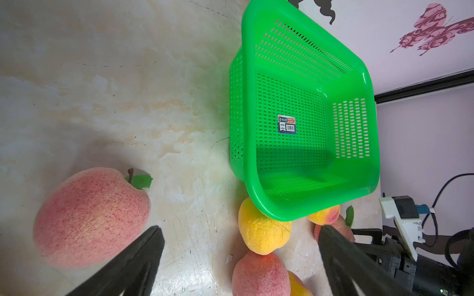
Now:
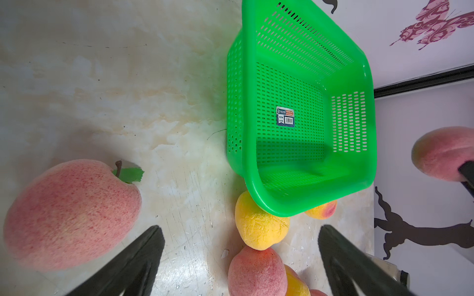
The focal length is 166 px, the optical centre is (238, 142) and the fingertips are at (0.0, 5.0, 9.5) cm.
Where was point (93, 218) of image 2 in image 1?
[109, 220]
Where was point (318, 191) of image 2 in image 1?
[319, 196]
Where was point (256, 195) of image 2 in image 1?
[256, 200]
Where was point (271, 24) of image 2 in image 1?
[270, 38]
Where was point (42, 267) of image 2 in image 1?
[65, 264]
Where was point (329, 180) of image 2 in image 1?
[332, 186]
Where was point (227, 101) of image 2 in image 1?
[230, 111]
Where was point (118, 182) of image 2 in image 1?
[130, 187]
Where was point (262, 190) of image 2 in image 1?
[262, 195]
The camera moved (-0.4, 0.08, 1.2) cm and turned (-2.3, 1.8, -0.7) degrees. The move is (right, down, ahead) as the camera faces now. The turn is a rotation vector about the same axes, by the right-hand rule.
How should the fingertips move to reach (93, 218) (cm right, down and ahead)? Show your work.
In image 1: (109, 220)
Lens distortion: small
Corrected for the turn = (109, 220) rotated by (2.3, -1.8, 0.7) degrees = (102, 212)
Disparity in x = 102 − 93 = 9 px, too small to triangulate
Depth by eye ≈ 10.9 cm
Right of the camera ≈ -9.6 cm
Down from the camera ≈ 4.7 cm
Offset = (right, down, depth) − fingertips = (-9.6, 4.7, 10.9) − (0.0, 5.0, 9.5) = (-9.6, -0.3, 1.4) cm
Would closing now pinch that exact spot? no
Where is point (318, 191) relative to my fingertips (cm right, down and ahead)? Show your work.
In image 1: (319, 196)
Lens distortion: small
Corrected for the turn = (319, 196) rotated by (2.3, -1.8, 0.7) degrees = (311, 189)
Disparity in x = 311 − 318 = -7 px, too small to triangulate
Depth by eye ≈ 23.0 cm
Right of the camera ≈ 11.0 cm
Down from the camera ≈ 6.4 cm
Offset = (right, down, depth) − fingertips = (11.0, 6.4, 23.0) − (0.0, 5.0, 9.5) = (11.0, 1.4, 13.5) cm
Would closing now pinch that exact spot? no
